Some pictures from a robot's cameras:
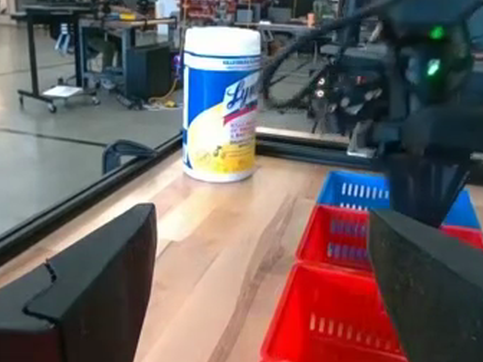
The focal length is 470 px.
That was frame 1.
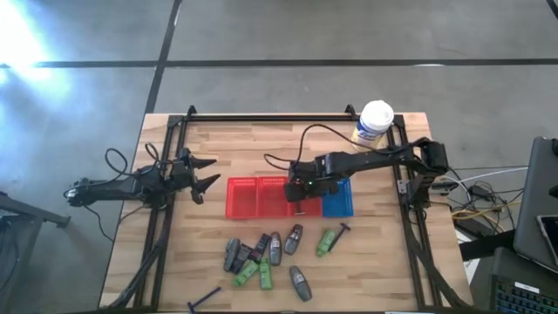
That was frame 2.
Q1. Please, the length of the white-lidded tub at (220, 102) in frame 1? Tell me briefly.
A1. Best guess, 205 millimeters.

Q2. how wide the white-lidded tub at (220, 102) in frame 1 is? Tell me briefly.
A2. The white-lidded tub at (220, 102) in frame 1: about 97 millimeters.

